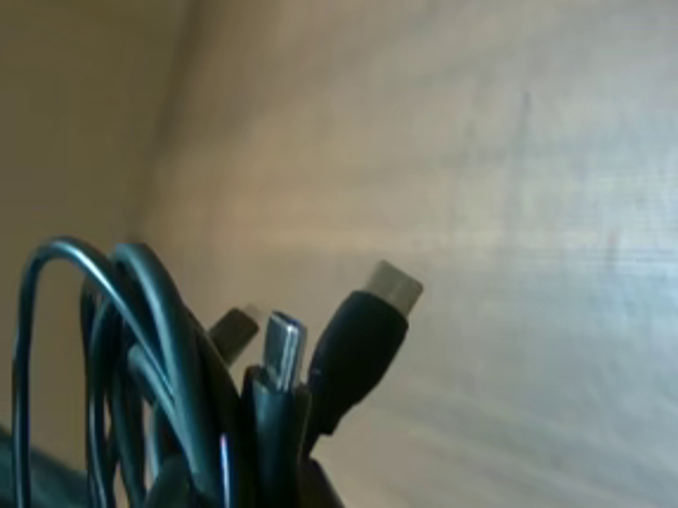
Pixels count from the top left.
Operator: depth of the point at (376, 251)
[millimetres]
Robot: approximately 453 millimetres
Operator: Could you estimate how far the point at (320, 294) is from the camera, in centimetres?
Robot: approximately 50.1 centimetres
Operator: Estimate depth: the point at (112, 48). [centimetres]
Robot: approximately 91.2 centimetres
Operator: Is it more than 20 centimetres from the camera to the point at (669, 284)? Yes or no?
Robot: yes
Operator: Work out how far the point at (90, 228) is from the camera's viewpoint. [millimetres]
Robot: approximately 908 millimetres
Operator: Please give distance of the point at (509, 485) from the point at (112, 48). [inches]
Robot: approximately 30.1 inches
